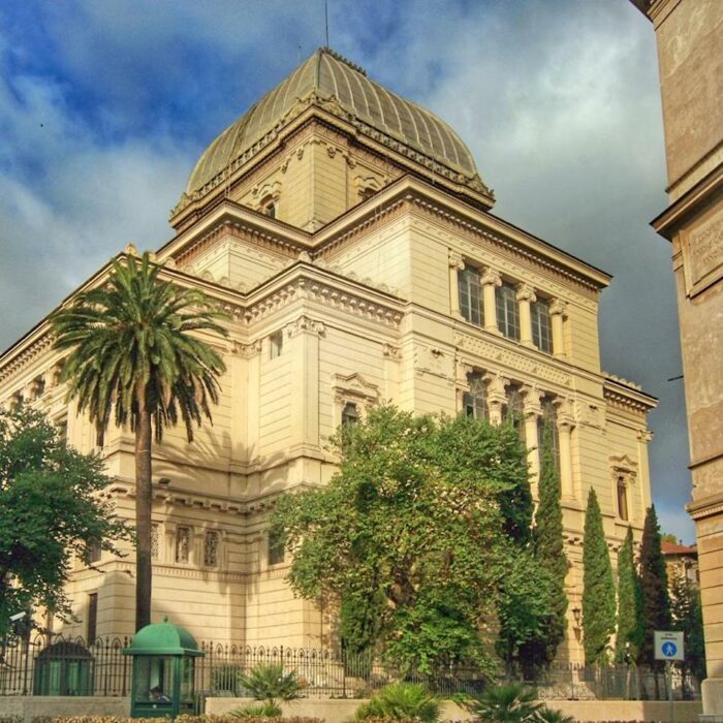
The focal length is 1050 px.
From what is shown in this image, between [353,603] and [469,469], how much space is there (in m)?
5.50

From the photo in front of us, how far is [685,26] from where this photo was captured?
76.6 ft

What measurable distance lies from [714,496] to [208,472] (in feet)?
73.0

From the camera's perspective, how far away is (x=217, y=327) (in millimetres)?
34062

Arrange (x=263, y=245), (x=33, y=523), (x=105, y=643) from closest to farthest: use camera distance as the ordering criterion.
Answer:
1. (x=33, y=523)
2. (x=105, y=643)
3. (x=263, y=245)

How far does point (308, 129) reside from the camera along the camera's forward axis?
5119cm

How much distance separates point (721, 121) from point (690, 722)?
19.2m

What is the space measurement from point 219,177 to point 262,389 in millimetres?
20889

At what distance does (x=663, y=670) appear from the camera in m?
39.2

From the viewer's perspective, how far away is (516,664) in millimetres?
36562

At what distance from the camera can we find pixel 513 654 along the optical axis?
36531 millimetres

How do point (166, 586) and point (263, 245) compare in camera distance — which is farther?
point (263, 245)

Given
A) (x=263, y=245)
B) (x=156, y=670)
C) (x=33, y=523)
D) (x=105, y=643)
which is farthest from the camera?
(x=263, y=245)

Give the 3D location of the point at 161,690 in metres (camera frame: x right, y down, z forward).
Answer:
(-4.10, 6.76, 21.61)

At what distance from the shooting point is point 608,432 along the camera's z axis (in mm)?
51094

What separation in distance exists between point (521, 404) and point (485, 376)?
251 cm

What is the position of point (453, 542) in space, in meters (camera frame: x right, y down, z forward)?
(2.73, 5.35, 31.08)

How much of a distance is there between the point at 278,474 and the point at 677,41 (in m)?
20.8

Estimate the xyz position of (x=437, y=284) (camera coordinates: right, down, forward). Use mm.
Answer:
(3116, -3158, 43188)

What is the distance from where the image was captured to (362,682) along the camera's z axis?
101 ft

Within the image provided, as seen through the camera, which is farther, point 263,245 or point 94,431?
point 263,245

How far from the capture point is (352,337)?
40.2 metres

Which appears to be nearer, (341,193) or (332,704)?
(332,704)
